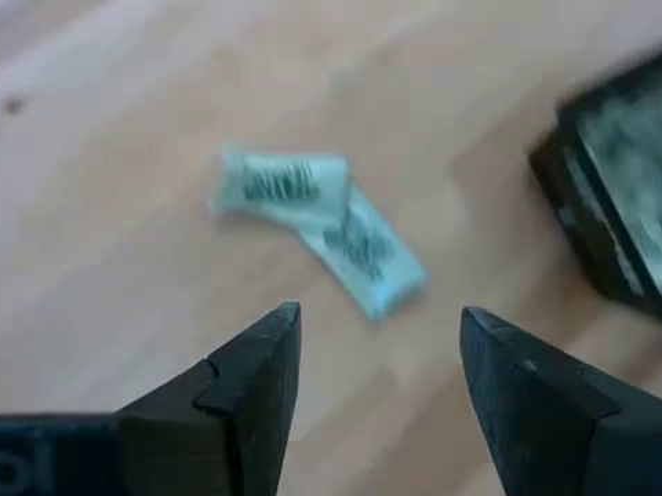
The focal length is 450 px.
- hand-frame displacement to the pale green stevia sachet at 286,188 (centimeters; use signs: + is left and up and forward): (3.8, 1.3, 10.6)
